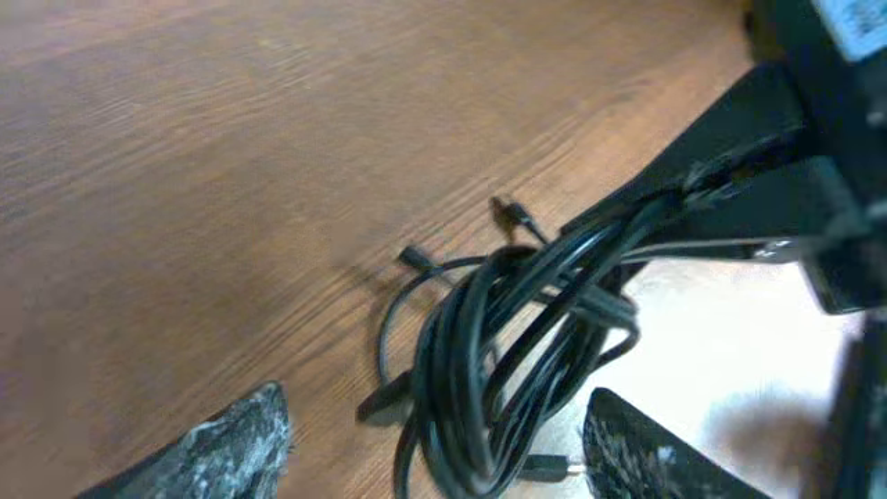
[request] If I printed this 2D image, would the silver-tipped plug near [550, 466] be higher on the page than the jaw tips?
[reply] no
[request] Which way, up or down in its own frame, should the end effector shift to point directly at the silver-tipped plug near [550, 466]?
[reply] down
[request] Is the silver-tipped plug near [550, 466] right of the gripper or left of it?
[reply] right
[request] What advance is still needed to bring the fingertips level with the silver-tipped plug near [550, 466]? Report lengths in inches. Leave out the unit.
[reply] 4.5
